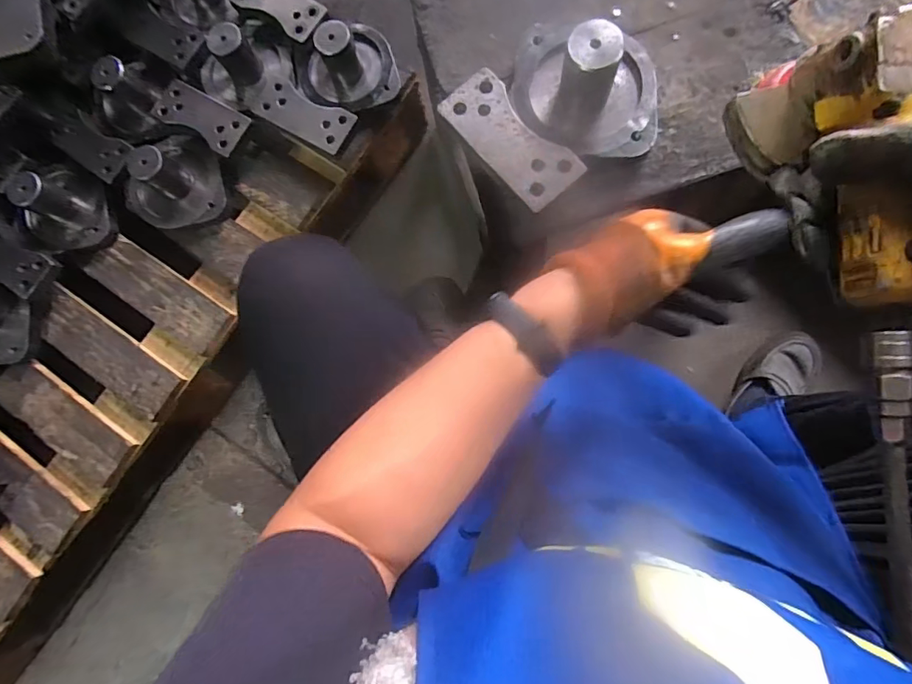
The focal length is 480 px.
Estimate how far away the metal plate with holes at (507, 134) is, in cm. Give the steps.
Edge pixels: (461, 84), (563, 192)
Real size ≈ 13.8 cm
Size in pixels = √((563 − 461)² + (192 − 84)²) = 149 px
Depth = focal length × real size ÷ size in pixels = 480 × 13.8 ÷ 149 = 44.5 cm
